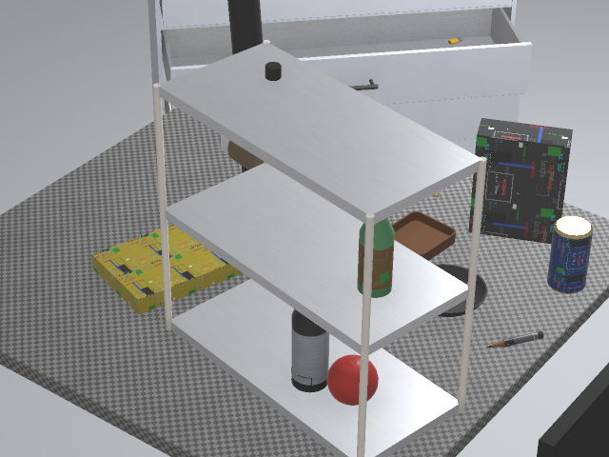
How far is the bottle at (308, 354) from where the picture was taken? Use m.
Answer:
2.34 m.
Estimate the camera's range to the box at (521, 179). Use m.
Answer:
2.69 m.
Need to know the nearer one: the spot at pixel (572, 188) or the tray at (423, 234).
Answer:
The tray at (423, 234).
